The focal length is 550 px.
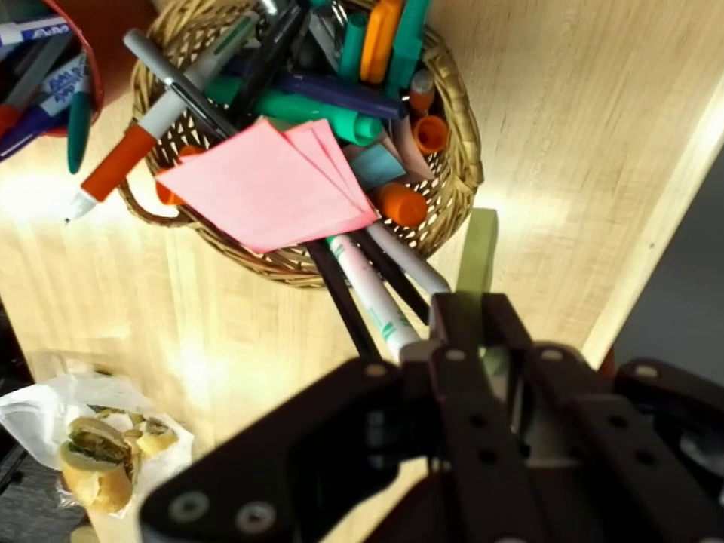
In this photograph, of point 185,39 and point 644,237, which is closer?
point 185,39

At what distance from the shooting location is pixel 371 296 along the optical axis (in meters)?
0.242

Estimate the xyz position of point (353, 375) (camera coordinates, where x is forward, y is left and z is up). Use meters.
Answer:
(0.116, 0.002, -0.022)

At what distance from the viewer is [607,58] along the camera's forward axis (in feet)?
1.094

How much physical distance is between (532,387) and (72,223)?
495 millimetres

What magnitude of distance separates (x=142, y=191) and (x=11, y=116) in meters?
0.141

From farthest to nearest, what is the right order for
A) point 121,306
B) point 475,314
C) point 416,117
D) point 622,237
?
point 121,306 → point 622,237 → point 416,117 → point 475,314

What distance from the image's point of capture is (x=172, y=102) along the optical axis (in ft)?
0.919

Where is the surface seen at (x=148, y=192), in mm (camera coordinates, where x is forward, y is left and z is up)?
(470, 179, 66)

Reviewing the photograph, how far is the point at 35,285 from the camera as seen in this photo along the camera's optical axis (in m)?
0.569

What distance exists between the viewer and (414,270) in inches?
9.44

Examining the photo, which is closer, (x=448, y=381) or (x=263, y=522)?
(x=263, y=522)

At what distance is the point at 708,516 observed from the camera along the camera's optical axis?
72mm

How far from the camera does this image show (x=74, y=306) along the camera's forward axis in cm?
57.6

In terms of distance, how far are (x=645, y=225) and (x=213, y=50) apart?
0.306m

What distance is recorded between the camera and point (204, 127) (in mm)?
279

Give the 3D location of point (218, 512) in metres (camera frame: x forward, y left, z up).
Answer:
(0.082, 0.021, -0.035)

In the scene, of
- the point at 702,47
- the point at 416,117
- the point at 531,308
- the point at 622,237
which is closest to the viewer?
the point at 416,117

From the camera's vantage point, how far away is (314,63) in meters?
0.255

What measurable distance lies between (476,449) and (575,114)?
32.2cm

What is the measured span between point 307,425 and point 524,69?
313 millimetres

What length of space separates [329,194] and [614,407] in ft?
0.618

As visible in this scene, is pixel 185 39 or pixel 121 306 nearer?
pixel 185 39
